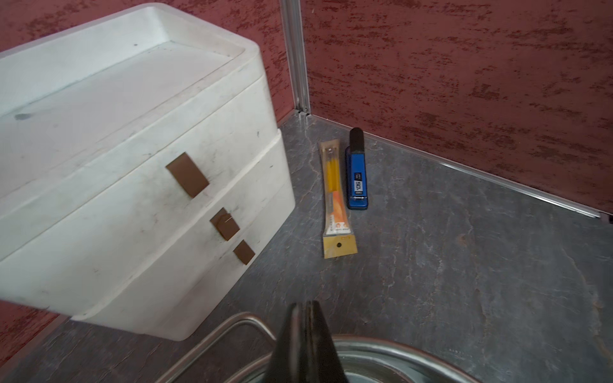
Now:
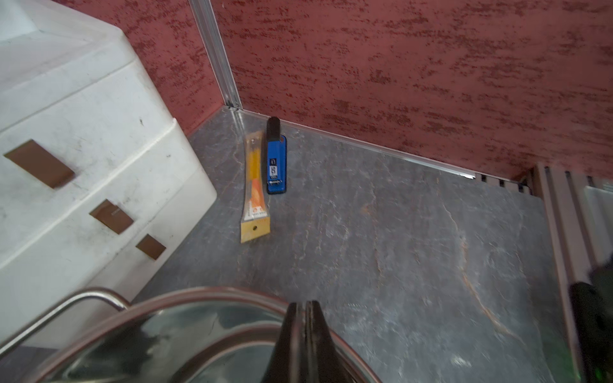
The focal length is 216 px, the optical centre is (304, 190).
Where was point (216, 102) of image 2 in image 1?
[287, 105]
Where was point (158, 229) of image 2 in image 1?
[251, 235]
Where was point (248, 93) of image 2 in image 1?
[320, 99]
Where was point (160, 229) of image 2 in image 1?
[252, 236]
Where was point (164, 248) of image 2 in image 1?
[253, 254]
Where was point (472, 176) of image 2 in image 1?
[595, 215]
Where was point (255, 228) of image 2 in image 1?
[339, 245]
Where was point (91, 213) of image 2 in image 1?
[211, 220]
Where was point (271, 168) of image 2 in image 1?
[356, 182]
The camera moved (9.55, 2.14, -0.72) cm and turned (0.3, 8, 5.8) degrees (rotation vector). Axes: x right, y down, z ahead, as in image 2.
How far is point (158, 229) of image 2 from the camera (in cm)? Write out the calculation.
Same point in image 1: (251, 235)
Lens distortion: small
Without the rotation = (251, 235) rotated by (-0.3, -8, -5.8) degrees = (223, 245)
Shift in x = 223 - 158 = 65 px
Pixels from centre = 223 - 304 = -81 px
Depth = (focal length × move right - pixels from centre × move ahead) / shift = (216 × 9.55 - (-81) × (-0.72)) / 65 = (2062.8 - 58.32) / 65 = 2004.48 / 65 = 30.8 cm
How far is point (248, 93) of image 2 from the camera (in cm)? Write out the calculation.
Same point in image 1: (320, 99)
Lens distortion: small, but non-square pixels can throw off triangulation
Depth by eye ≈ 61.5 cm
